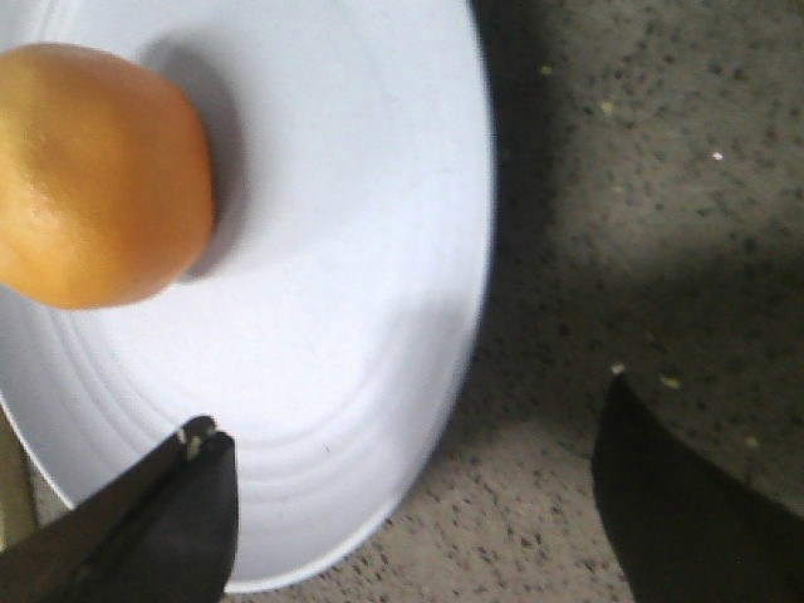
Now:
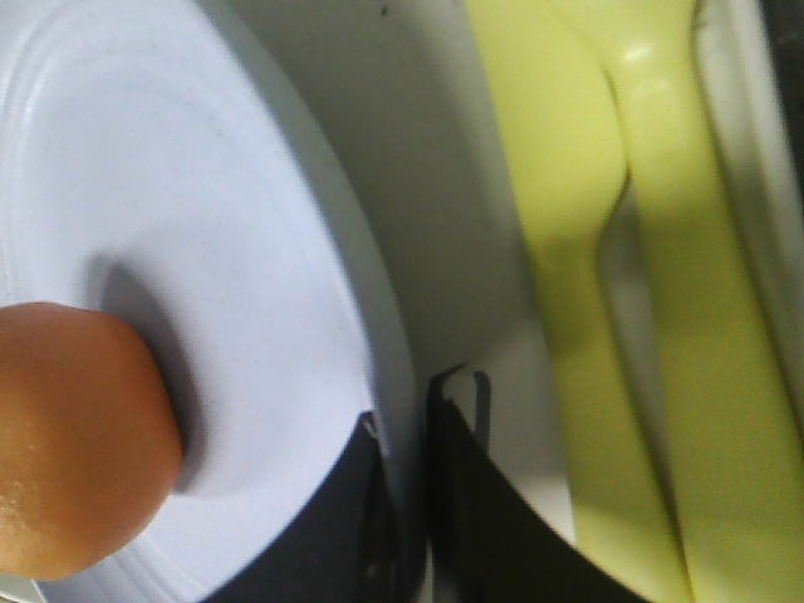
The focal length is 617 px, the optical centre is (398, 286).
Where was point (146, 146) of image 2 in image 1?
out of view
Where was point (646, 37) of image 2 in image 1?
out of view
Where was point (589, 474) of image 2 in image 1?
out of view
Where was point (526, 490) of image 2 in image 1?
out of view
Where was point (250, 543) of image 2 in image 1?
out of view
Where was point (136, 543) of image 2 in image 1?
out of view
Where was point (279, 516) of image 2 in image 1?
out of view
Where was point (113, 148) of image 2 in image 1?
out of view
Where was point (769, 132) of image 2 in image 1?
out of view
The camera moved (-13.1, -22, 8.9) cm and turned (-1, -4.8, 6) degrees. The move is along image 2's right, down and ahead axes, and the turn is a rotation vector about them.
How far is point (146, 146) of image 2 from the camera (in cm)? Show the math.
In image 1: out of view, so can't triangulate
Estimated depth ≈ 15.2 cm
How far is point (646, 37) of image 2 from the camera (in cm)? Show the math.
In image 1: out of view, so can't triangulate
Estimated depth ≈ 10.0 cm
